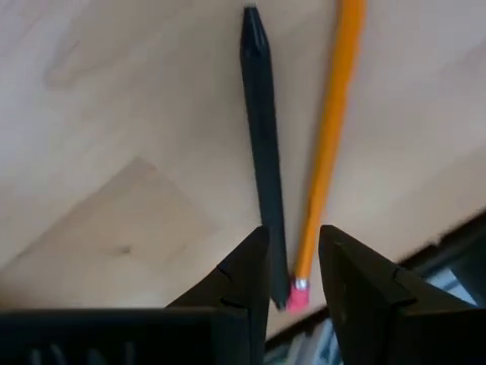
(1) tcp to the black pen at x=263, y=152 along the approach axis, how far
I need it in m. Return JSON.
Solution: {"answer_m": 0.030}
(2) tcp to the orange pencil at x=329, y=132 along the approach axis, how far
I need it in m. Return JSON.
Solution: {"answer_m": 0.033}
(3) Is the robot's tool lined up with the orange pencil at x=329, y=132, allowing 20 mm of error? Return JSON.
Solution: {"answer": false}
